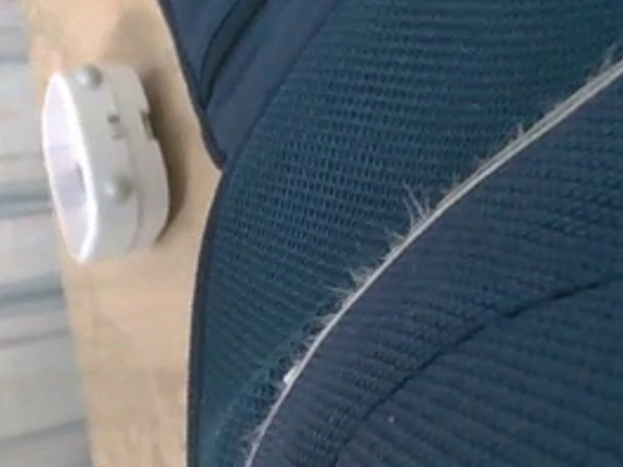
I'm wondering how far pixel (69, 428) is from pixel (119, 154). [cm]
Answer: About 34.4 centimeters
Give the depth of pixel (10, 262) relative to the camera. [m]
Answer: About 0.689 meters
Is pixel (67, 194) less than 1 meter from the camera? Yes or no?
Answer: Yes
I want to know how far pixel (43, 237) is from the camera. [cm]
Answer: About 70.2 centimeters
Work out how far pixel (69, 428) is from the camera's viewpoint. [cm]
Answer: About 71.3 centimeters
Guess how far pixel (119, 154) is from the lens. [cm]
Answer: About 44.2 centimeters
